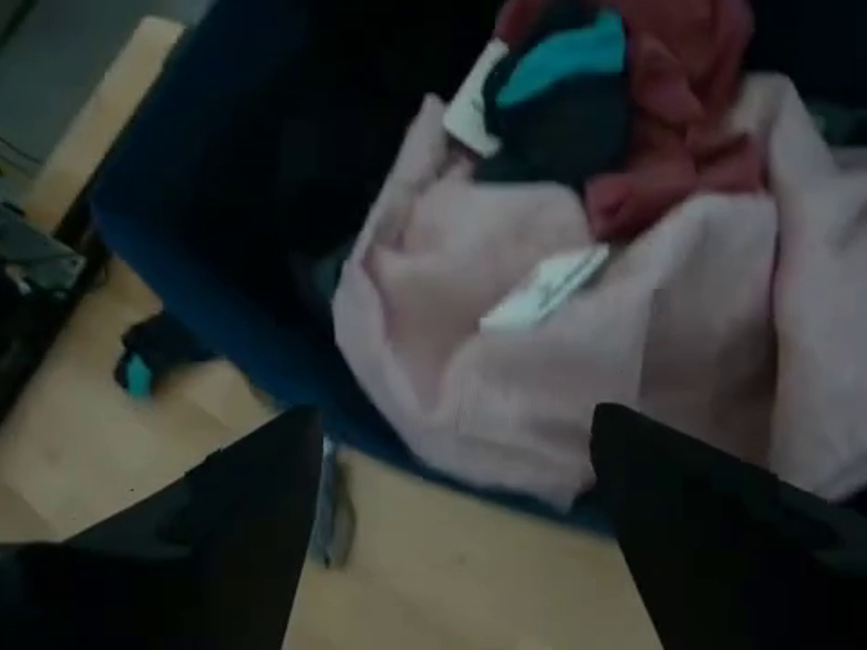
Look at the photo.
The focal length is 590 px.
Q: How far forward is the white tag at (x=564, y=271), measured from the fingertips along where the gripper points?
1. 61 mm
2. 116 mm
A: 2
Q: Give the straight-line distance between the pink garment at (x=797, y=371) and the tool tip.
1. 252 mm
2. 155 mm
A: 2
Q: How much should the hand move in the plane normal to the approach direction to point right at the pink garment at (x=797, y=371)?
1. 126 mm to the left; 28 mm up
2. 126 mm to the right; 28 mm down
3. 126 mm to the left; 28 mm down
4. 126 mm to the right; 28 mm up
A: 2
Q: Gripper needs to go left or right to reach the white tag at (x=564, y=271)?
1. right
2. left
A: 1
